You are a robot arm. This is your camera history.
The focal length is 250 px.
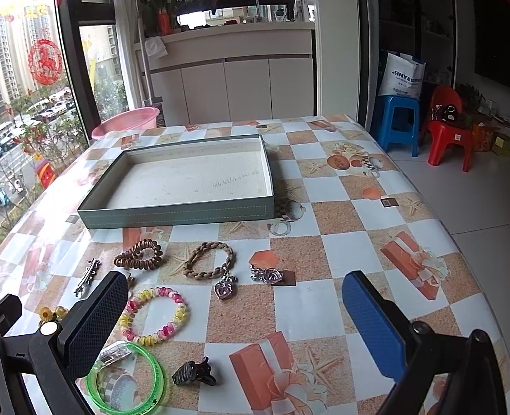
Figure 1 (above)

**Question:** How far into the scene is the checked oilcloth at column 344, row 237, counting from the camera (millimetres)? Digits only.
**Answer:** 299

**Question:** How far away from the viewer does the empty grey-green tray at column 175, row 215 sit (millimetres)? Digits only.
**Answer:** 321

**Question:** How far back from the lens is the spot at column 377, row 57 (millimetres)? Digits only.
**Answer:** 1240

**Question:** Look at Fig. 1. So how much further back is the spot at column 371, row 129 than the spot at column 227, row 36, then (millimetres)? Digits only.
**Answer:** 304

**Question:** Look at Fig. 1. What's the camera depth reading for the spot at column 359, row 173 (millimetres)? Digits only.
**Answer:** 407

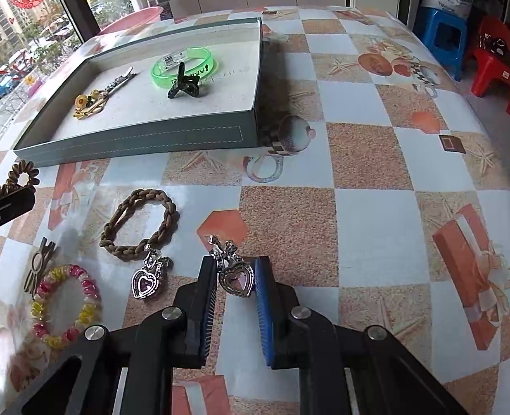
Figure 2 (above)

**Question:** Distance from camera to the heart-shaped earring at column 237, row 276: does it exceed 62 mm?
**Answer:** yes

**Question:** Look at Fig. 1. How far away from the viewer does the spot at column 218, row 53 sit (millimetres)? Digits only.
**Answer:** 1373

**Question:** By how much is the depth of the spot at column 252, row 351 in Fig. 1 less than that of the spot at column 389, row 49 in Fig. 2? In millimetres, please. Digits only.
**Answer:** 57

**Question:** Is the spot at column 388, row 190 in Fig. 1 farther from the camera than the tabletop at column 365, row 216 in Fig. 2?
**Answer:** yes

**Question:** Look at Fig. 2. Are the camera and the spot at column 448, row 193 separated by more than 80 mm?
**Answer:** yes

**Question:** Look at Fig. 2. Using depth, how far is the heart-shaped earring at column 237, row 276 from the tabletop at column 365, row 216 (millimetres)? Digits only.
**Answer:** 89

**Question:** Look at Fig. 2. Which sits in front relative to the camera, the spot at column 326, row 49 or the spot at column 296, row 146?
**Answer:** spot at column 296, row 146

